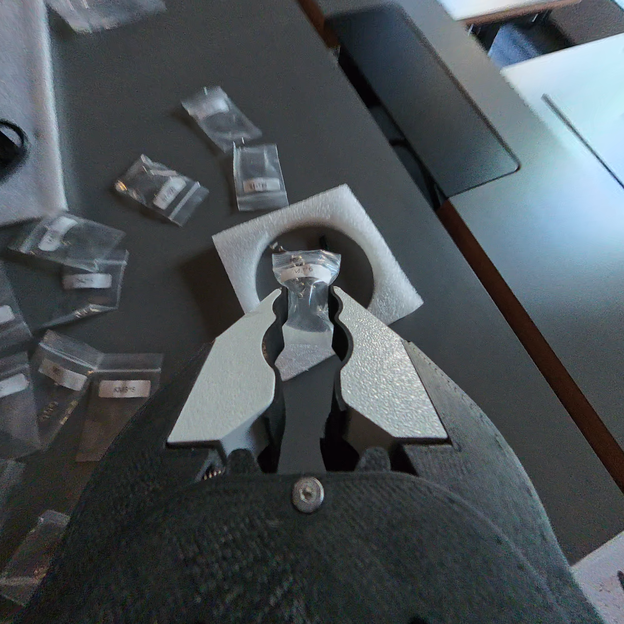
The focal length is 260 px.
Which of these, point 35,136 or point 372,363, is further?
point 35,136

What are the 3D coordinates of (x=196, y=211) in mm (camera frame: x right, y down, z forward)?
(-93, -81, 211)

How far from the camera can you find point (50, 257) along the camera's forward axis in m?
0.184

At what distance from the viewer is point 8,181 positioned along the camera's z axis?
0.197 meters

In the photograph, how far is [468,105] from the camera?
0.276 m

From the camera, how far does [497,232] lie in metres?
0.234

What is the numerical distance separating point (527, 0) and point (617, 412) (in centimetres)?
163.6

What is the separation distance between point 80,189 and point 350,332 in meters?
0.246

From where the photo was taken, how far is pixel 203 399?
7.3 cm

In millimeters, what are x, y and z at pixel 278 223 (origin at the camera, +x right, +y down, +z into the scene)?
(-26, -67, 200)

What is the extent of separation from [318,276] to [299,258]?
1.6 cm

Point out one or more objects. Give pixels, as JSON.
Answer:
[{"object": "small clear screw bag", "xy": [305, 282]}]

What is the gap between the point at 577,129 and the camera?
2.814 feet

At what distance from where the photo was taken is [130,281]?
0.622 ft

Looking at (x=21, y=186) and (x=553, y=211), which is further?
(x=553, y=211)

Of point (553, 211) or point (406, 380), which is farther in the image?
point (553, 211)

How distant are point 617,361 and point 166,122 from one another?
42.7 centimetres

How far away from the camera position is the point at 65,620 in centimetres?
3.7
